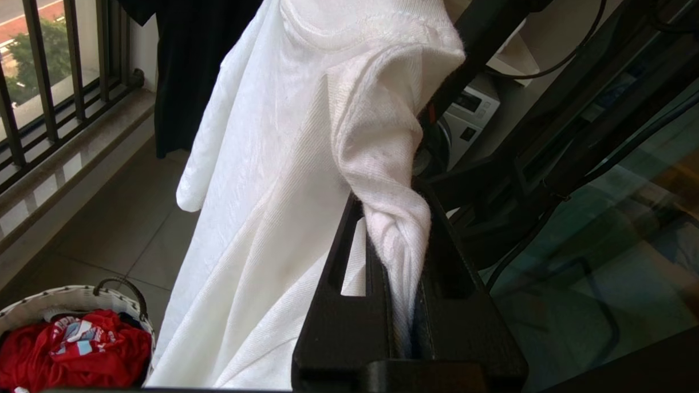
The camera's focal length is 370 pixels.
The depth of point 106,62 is 132.3 centimeters.
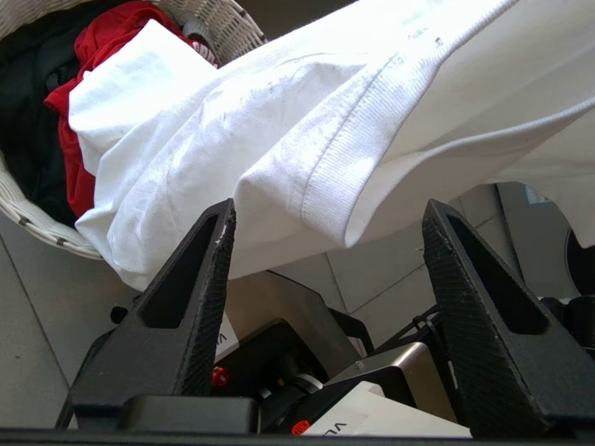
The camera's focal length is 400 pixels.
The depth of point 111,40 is 47.9 centimeters.
